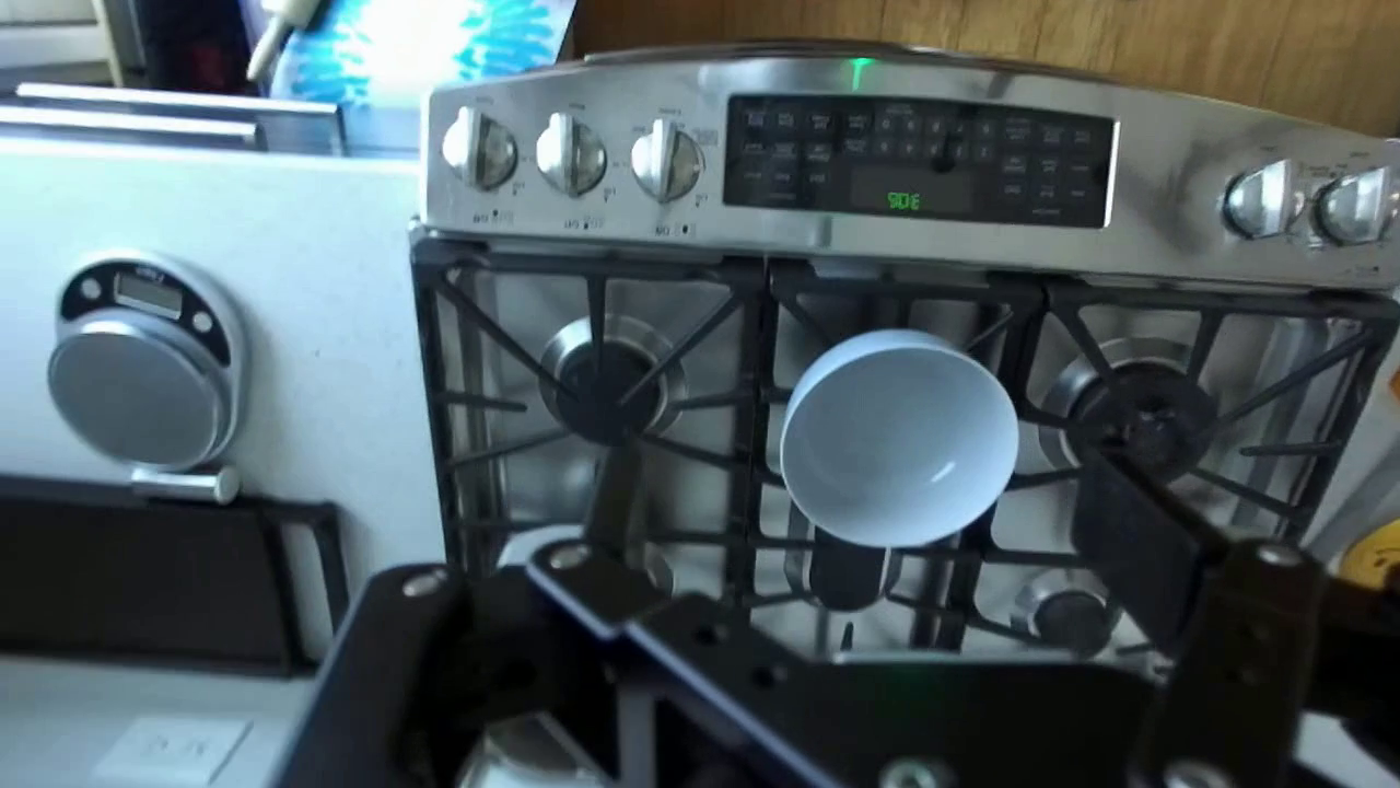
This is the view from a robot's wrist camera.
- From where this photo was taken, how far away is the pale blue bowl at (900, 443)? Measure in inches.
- It's roughly 23.9 inches from the lens.
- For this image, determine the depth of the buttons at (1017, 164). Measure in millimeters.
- Maybe 578 millimeters.
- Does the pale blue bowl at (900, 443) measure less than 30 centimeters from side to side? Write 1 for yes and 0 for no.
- 1
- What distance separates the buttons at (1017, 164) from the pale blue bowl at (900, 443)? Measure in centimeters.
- That's roughly 21.9 centimeters.
